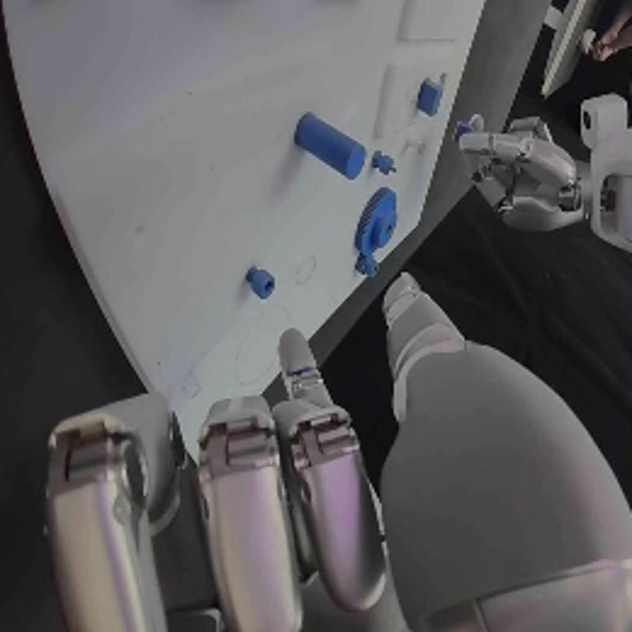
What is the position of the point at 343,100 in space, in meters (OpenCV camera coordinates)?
(0.013, -0.112, 0.199)

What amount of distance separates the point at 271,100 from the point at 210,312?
3.71 inches

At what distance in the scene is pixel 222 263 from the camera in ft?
0.575

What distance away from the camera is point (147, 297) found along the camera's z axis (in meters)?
0.143

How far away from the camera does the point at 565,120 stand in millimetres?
2110

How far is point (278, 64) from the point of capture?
0.476 ft

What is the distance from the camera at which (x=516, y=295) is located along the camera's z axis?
93.3 centimetres

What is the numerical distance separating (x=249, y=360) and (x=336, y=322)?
15.9 cm

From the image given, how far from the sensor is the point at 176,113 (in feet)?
0.388

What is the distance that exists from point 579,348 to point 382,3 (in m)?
1.104

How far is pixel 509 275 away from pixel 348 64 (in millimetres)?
1008

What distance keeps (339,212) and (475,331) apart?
71.6cm

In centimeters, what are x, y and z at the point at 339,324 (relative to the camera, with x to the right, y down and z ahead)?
(2.9, 0.8, 41.4)

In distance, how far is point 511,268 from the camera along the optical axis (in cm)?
99.4

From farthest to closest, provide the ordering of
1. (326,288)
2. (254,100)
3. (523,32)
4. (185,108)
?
(523,32), (326,288), (254,100), (185,108)

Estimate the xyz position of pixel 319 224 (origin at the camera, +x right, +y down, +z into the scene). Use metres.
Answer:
(0.002, -0.056, 0.253)

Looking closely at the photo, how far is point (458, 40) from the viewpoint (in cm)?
26.3

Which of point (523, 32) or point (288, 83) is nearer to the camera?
point (288, 83)

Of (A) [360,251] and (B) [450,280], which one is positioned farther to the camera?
(B) [450,280]

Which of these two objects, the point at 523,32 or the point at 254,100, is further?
the point at 523,32

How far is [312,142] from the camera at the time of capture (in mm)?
167

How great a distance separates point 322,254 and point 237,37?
6.92 inches

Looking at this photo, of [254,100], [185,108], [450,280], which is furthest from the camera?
[450,280]
